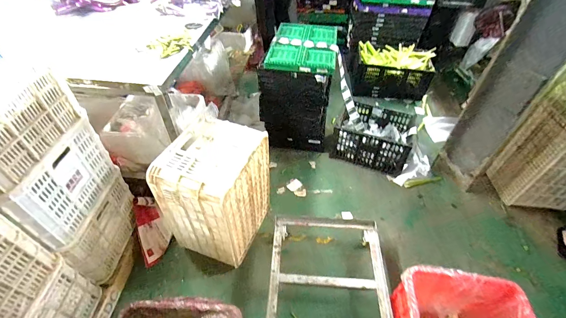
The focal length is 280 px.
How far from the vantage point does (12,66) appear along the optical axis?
74.3 centimetres

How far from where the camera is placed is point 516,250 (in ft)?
5.043

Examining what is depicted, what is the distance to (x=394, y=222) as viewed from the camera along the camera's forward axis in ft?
5.239

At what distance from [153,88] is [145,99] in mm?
525

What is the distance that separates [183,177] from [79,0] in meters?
1.207

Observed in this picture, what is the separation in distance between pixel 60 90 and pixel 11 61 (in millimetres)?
166

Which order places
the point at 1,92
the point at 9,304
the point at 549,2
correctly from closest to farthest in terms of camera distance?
the point at 1,92, the point at 9,304, the point at 549,2

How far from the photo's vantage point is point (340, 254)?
57.65 inches

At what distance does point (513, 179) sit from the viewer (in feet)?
5.940

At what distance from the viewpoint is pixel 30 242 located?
847 mm

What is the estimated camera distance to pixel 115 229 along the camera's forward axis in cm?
125.0

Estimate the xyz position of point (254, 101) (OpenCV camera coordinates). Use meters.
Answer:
(-0.217, -0.441, 2.147)

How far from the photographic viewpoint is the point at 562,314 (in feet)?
4.405

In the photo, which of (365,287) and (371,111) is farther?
(371,111)

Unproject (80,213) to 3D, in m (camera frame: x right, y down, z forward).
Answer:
(-0.753, 0.204, 1.041)

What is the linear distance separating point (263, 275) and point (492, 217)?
1404 mm

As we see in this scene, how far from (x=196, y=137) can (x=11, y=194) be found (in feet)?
1.925

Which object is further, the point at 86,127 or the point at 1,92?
the point at 86,127

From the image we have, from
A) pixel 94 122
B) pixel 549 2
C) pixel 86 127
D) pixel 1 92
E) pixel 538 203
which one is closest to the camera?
pixel 1 92

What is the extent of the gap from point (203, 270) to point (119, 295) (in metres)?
0.374

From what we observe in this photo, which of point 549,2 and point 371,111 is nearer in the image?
point 549,2

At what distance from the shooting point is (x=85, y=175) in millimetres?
1053

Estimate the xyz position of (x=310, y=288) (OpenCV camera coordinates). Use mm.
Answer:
(124, 587, 1268)
